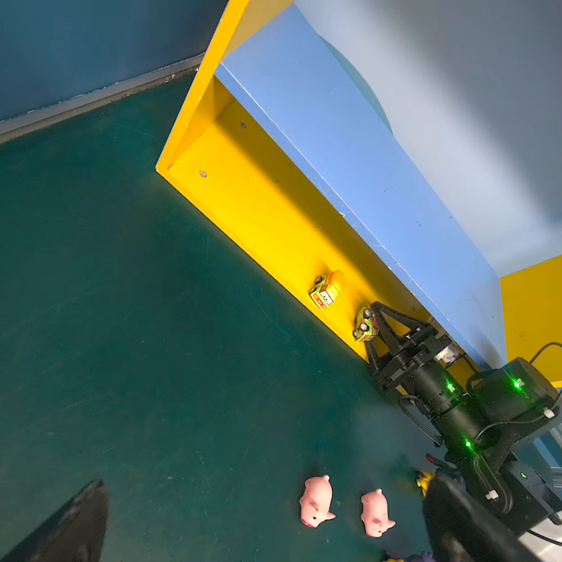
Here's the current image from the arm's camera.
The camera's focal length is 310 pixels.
Should the TCP slide left or right to align with the pink-topped car at <365, 324>?
Answer:
right
How much reach is still needed along the approach axis to get level with the pink-topped car at <365, 324>?
Answer:
approximately 309 millimeters
